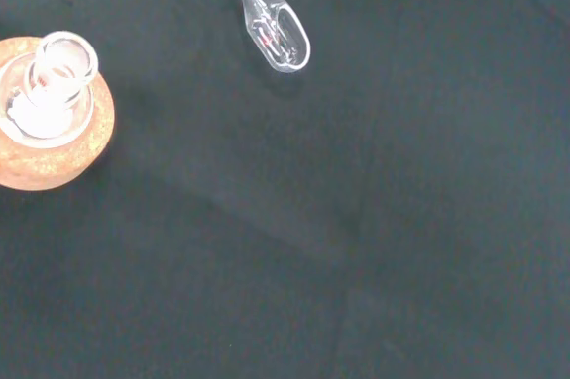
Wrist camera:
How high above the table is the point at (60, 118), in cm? About 4.2 cm.
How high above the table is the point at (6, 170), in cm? About 2.6 cm.
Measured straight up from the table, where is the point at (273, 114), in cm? About 0.0 cm.
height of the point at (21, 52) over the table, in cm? About 3.0 cm.
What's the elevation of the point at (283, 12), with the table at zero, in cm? About 2.2 cm.
